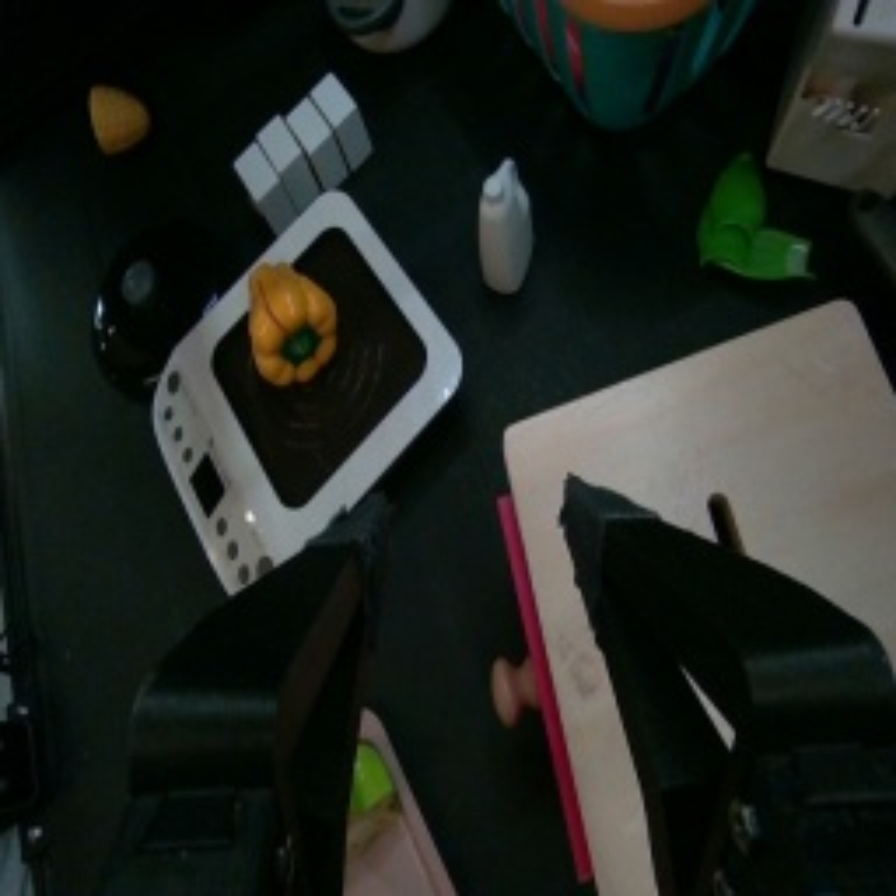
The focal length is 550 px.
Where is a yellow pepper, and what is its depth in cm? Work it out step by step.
Pixel: (292, 320)
Edge pixels: (250, 323), (334, 323)
Apparent span = 334 - 250 = 84 px
Actual span ≈ 4.8 cm
Depth = focal length × actual span / apparent span = 550 × 4.8 / 84 = 31.4 cm
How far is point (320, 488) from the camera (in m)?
0.329
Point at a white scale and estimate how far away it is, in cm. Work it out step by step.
Pixel: (260, 470)
Edge pixels: (208, 314), (373, 480)
Apparent span = √((373 - 208)² + (480 - 314)²) = 234 px
Actual span ≈ 15.3 cm
Depth = focal length × actual span / apparent span = 550 × 15.3 / 234 = 36.0 cm
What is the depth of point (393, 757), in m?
0.306
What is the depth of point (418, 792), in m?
0.308
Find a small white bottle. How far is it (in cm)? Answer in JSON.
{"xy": [505, 218], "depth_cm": 32.5}
